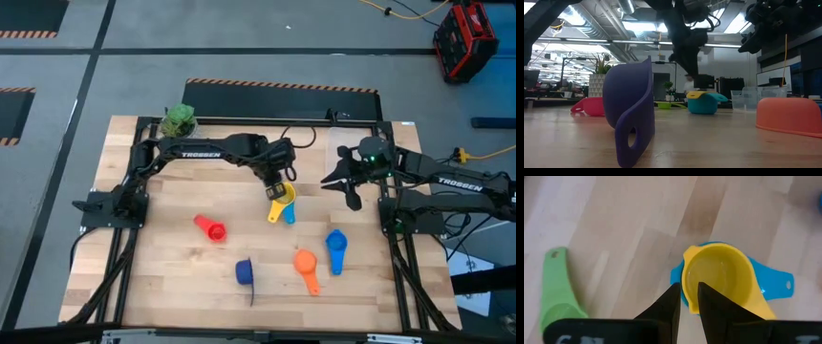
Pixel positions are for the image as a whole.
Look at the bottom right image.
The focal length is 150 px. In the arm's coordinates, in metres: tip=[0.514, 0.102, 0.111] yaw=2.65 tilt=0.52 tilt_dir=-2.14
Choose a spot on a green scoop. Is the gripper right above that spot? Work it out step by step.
Green scoop: pixel (556, 292)
Where the gripper would land: (678, 288)
Offset right in the image: about -0.156 m
Offset up in the image: about -0.005 m
Image right, in the arm's axes = (cos(yaw), sin(yaw)) = (cos(2.65), sin(2.65)) = (-0.882, 0.472)
Image up, in the arm's axes = (-sin(yaw), cos(yaw)) = (-0.472, -0.882)
Move = offset right * image right + offset up * image up = -0.156 * (-0.882, 0.472) + (-0.005) * (-0.472, -0.882) = (0.140, -0.069) m
New position = tip + move = (0.514, 0.102) + (0.140, -0.069) = (0.654, 0.033) m
Length of the move = sqrt(0.140^2 + (-0.069)^2) = 0.156 m
Lined up (within 0.02 m)? 0.156 >= 0.02, so no
